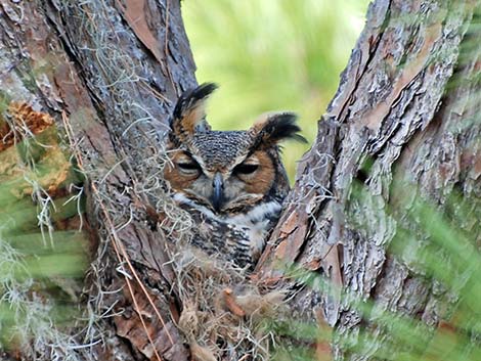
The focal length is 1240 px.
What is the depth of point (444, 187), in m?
1.03
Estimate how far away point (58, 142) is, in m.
1.04
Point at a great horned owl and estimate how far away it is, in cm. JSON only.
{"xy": [227, 176], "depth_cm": 141.6}
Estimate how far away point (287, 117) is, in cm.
135.2
